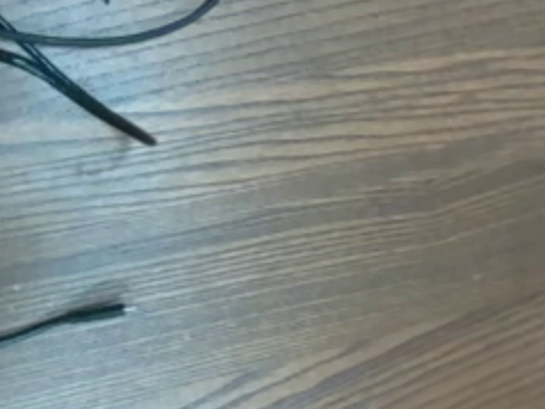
Operator: Please estimate how far the surface at [115, 254] lies from the surface at [229, 21]. Answer in m.
Robot: approximately 0.140m
Operator: Please estimate how far the surface at [521, 273] lies from the surface at [151, 156]. Answer in m.
Robot: approximately 0.260m
Operator: Please estimate how far the surface at [416, 268] lies from the surface at [475, 309]. Answer in m.
Robot: approximately 0.055m
Operator: Give me the range from the camera to the surface at [229, 21]. Answer in m.
Robot: approximately 0.409m
Operator: depth of the surface at [521, 273]
Answer in m.
Robot: approximately 0.498m
Operator: From the viewpoint of this shot, is the surface at [475, 309] under 0.99m away? Answer yes or no.
Robot: yes
Operator: Which one is closer up, the surface at [416, 268] or the surface at [115, 254]?
Robot: the surface at [115, 254]
